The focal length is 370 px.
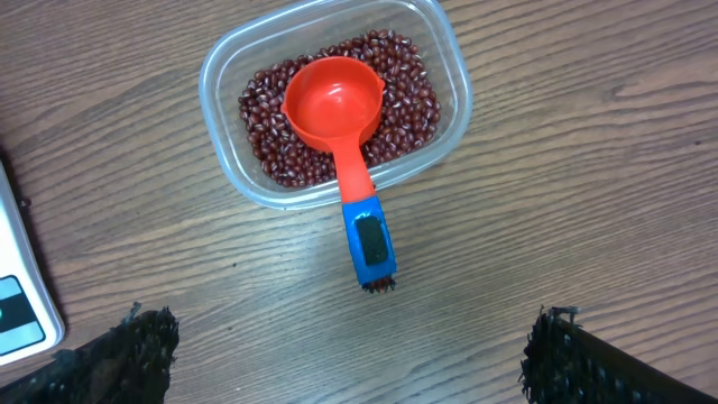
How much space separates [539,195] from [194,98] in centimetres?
28.6

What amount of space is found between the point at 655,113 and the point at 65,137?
474 millimetres

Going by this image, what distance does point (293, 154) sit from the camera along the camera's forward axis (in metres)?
0.263

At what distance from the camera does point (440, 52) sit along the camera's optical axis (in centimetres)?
22.9

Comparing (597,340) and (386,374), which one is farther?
(386,374)

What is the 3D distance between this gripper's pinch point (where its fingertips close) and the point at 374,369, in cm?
21.8

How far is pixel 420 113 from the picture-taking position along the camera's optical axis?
0.253m

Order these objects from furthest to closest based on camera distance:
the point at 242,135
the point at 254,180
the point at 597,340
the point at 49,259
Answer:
the point at 49,259
the point at 242,135
the point at 254,180
the point at 597,340

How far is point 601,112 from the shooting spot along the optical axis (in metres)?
0.290

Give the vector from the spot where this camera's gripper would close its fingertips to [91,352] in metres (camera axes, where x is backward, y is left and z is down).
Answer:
(0.027, 0.050, -0.006)

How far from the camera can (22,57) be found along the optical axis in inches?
11.39

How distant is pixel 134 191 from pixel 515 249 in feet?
1.008

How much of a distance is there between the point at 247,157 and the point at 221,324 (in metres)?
0.141

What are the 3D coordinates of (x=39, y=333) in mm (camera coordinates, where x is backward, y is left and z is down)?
(-272, 239, 101)

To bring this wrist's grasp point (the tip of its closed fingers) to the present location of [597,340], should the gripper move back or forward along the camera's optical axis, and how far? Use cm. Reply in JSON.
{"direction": "back", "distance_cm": 1.8}

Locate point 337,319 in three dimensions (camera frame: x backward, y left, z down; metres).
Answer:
(-0.289, 0.015, 0.094)

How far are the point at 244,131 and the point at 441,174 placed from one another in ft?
0.499

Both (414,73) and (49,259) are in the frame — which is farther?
(49,259)

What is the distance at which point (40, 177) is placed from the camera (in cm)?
28.9

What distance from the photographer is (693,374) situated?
0.946 ft

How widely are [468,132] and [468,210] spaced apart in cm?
6.2

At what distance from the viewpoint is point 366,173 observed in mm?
211

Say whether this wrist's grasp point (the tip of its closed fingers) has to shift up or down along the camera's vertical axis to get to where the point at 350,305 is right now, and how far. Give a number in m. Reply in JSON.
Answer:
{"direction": "down", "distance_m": 0.049}

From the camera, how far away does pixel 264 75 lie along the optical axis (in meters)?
0.256

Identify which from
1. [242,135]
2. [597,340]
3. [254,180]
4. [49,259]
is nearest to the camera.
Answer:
[597,340]

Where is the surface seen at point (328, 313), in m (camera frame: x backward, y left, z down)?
(-0.289, 0.022, 0.090)
